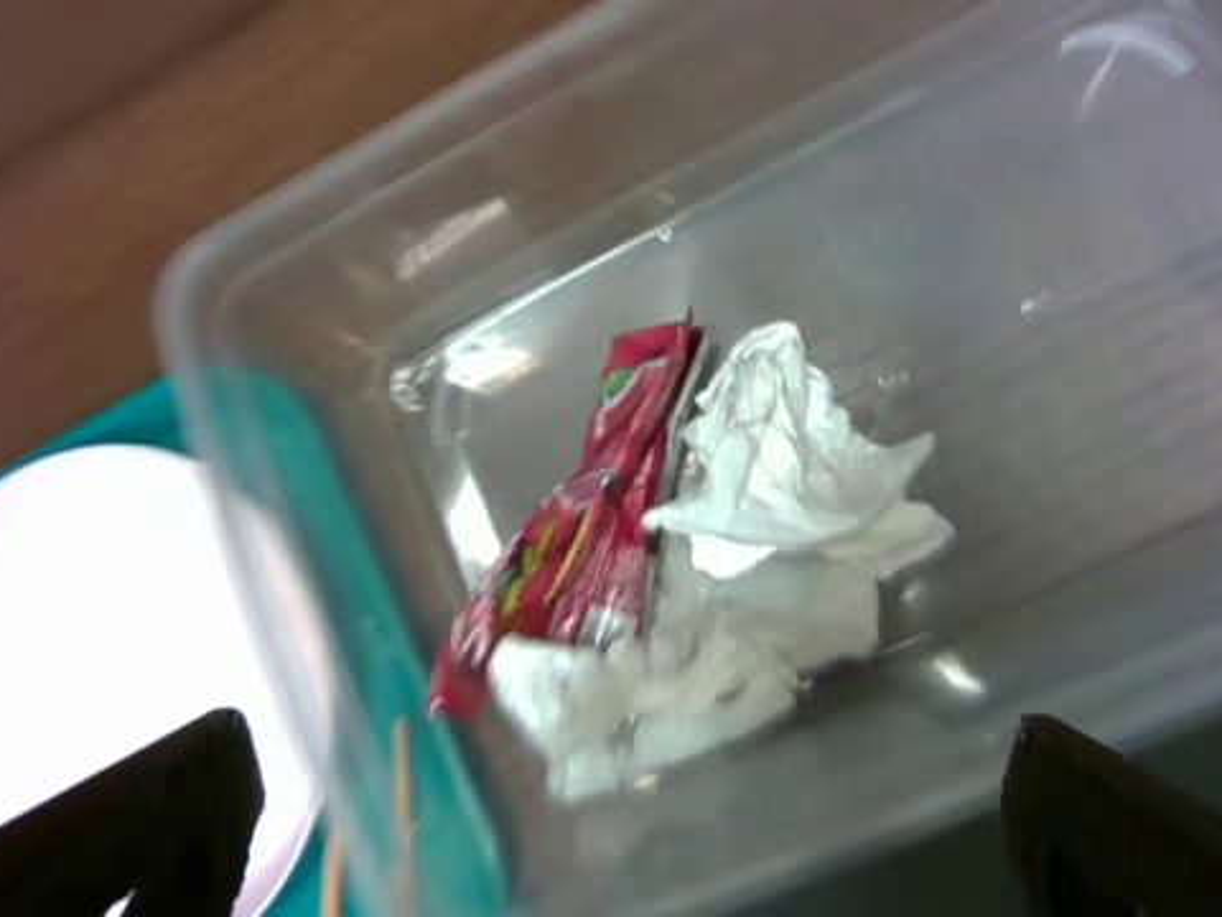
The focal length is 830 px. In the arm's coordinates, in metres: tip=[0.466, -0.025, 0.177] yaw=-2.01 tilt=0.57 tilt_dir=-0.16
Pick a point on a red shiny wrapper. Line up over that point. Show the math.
Red shiny wrapper: at (563, 584)
Going straight down, the gripper lands at: (716, 637)
Offset right in the image ≈ -0.042 m
Offset up in the image ≈ 0.014 m
Image right, in the arm's axes = (cos(yaw), sin(yaw)) = (cos(-2.01), sin(-2.01)) = (-0.425, -0.905)
Image up, in the arm's axes = (-sin(yaw), cos(yaw)) = (0.905, -0.425)
Move = offset right × image right + offset up × image up = -0.042 × (-0.425, -0.905) + 0.014 × (0.905, -0.425) = (0.031, 0.032) m
New position = tip + move = (0.466, -0.025) + (0.031, 0.032) = (0.497, 0.007) m
Distance to move = √(0.031² + 0.032²) = 0.045 m
Lined up before moving (within 0.02 m)? 0.045 ≥ 0.02, so no
